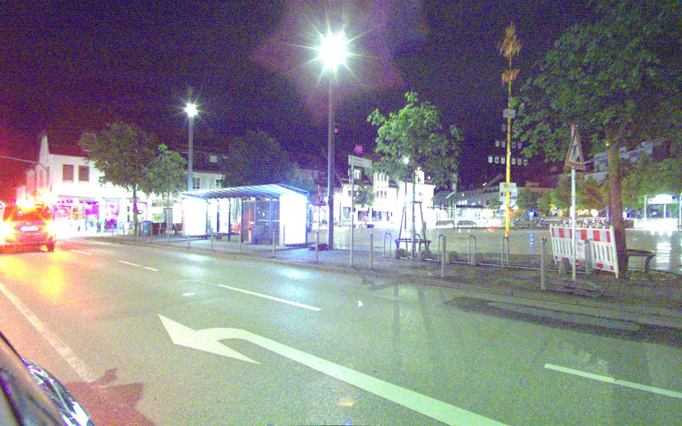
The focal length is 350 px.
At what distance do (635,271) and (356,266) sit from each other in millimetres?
6583

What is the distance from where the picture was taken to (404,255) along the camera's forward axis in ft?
37.6

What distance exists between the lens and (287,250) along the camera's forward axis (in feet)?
47.2

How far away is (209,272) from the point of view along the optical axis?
931 centimetres

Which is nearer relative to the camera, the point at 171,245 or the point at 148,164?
the point at 171,245

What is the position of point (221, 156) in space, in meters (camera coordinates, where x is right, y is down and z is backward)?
(-13.68, -6.45, -42.28)

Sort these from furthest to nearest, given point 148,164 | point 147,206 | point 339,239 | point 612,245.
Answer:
point 147,206 → point 148,164 → point 339,239 → point 612,245

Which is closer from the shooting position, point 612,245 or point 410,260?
point 612,245

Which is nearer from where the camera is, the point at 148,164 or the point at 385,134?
the point at 385,134

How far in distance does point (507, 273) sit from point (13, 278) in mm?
11625

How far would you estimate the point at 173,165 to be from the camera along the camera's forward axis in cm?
2371

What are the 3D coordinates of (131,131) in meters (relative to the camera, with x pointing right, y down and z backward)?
(-15.06, -5.75, -26.12)

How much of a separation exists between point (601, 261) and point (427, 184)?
5809 cm

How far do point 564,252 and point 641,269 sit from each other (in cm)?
154

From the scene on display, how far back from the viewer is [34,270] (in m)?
9.91

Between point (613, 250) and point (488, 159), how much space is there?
15724 millimetres

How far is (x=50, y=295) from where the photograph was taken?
660 centimetres

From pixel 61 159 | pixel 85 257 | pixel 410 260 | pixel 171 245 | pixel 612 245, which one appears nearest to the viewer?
pixel 612 245

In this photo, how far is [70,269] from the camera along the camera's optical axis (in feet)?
31.6

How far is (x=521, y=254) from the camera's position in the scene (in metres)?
12.4

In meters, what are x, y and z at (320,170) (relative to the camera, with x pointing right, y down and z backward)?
(-2.23, -6.04, -53.76)

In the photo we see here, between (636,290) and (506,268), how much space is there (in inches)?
112

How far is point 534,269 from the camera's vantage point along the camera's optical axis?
28.8 feet
